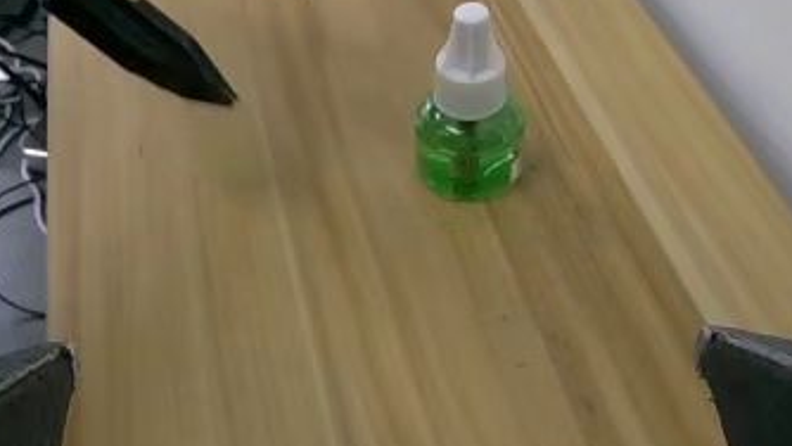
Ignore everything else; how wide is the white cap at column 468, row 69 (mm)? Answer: 25 millimetres
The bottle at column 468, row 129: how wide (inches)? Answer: 1.4 inches
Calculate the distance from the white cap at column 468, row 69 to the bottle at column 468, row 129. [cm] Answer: 2.4 centimetres
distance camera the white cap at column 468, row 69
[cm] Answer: 35.1 centimetres
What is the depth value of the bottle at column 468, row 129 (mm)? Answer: 361 millimetres
